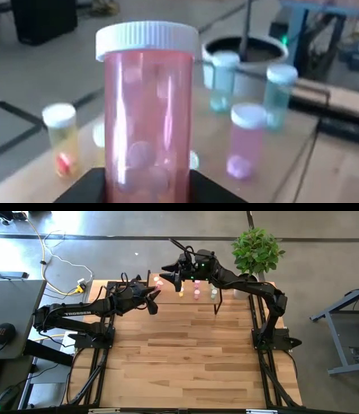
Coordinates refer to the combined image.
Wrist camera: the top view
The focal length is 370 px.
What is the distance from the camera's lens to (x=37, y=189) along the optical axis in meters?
0.29

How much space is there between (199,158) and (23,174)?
0.16m

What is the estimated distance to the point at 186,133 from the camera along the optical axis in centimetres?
9.8

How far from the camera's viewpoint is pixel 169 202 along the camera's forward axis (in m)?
0.09

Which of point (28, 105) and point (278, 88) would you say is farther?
point (28, 105)

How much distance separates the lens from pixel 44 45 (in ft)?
10.72

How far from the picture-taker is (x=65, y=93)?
2511 millimetres

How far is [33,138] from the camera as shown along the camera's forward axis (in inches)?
79.34

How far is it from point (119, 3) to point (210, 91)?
419.7 centimetres

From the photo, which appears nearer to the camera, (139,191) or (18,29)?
(139,191)

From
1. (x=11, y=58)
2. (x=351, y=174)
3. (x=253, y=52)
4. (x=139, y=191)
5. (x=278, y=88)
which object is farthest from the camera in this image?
(x=11, y=58)

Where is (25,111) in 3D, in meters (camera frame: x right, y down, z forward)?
(-1.010, 0.060, 2.265)

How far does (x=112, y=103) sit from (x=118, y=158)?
15 mm

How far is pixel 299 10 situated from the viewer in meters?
1.68

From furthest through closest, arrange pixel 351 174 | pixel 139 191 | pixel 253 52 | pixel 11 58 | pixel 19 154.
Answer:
pixel 11 58, pixel 19 154, pixel 253 52, pixel 351 174, pixel 139 191

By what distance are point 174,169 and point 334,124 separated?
0.62 m

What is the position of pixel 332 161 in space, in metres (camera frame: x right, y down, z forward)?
(0.227, 0.092, 0.592)

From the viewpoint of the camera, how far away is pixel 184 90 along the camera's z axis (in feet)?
0.32

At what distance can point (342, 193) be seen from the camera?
532mm

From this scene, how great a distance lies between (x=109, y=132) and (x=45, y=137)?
2076mm

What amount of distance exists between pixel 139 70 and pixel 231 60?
0.31 metres

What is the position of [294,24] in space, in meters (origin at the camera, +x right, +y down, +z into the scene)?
(0.487, -0.332, 1.716)

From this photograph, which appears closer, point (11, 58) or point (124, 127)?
point (124, 127)
